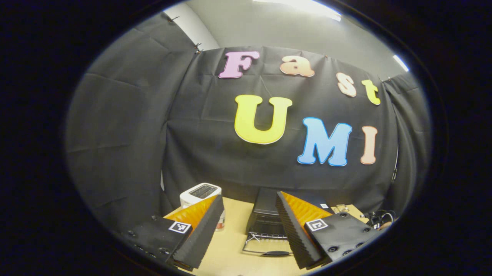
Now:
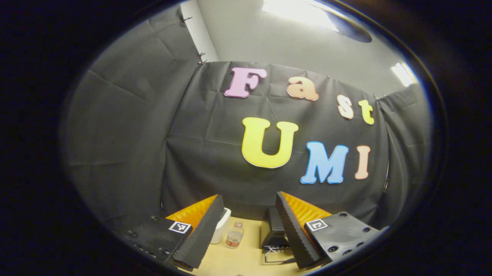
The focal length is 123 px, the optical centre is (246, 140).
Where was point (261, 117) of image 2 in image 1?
[254, 94]
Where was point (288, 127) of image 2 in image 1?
[281, 102]
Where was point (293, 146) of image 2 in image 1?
[287, 121]
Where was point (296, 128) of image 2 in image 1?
[290, 103]
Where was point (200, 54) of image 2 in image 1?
[196, 45]
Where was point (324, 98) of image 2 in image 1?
[322, 75]
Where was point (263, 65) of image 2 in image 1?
[257, 48]
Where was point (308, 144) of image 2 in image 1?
[304, 120]
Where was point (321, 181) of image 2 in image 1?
[321, 162]
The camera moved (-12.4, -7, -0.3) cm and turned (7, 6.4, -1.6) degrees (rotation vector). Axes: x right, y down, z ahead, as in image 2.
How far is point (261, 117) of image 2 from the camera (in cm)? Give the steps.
Same point in image 1: (254, 94)
Lens distortion: too large to triangulate
Estimated depth ≈ 79.8 cm
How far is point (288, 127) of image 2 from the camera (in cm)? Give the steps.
Same point in image 1: (281, 102)
Lens distortion: too large to triangulate
Estimated depth ≈ 76.2 cm
